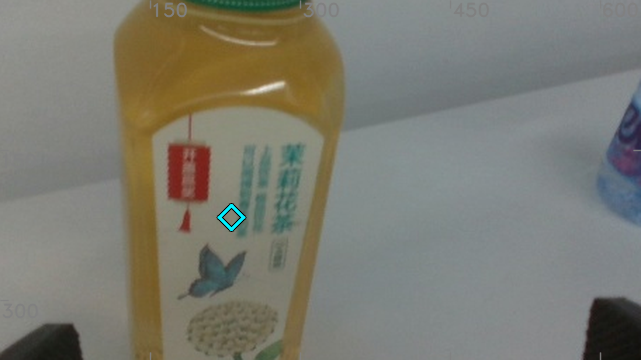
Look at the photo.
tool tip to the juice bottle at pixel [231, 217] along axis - 2.4 inches
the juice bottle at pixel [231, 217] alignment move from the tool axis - 1.0 inches to the left and 0.1 inches up
